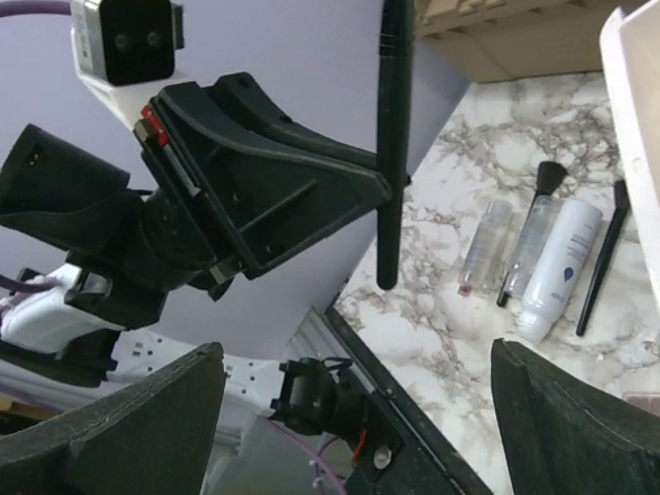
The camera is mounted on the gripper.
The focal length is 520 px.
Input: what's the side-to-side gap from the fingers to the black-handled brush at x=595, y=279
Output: The lateral move that lines the hand up with the black-handled brush at x=595, y=279 is 22.9 centimeters right.
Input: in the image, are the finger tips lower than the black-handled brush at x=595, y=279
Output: Yes.
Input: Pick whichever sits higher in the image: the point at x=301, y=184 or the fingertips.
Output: The point at x=301, y=184 is higher in the image.
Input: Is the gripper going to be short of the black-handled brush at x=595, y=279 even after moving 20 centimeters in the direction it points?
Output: yes
